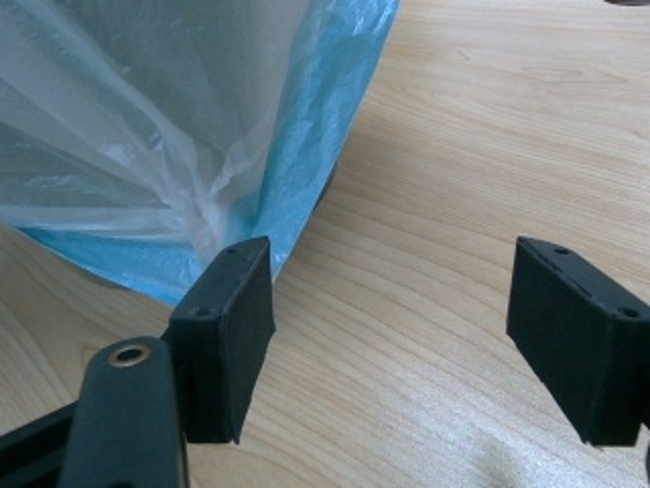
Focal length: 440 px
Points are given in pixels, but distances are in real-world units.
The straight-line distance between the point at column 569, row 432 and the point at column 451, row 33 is 301 mm.
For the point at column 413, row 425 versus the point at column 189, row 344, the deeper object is the point at column 413, row 425.
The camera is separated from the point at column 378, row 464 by 132 mm.
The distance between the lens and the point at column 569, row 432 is 126 mm.
